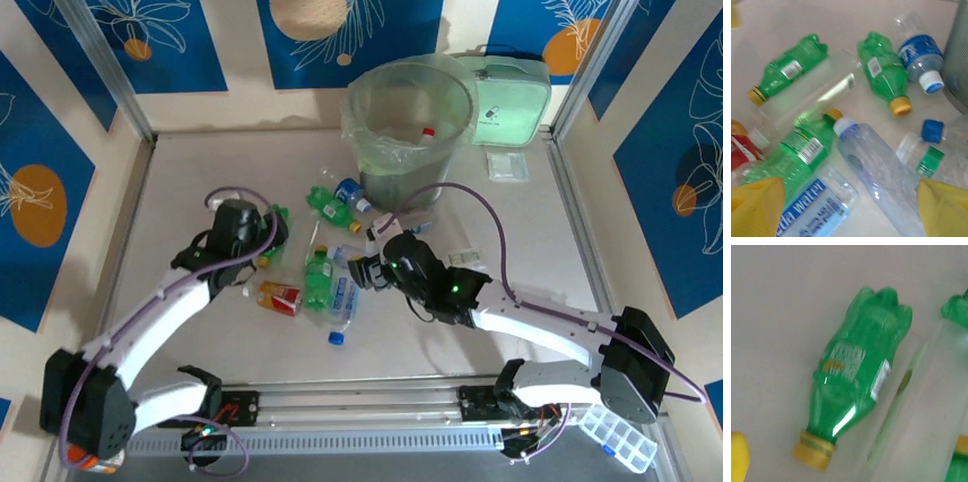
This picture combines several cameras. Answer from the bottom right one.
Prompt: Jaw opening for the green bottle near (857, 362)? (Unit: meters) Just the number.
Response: 0.052

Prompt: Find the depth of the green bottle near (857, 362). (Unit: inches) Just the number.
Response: 7.7

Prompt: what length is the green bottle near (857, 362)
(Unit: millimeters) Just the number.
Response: 159

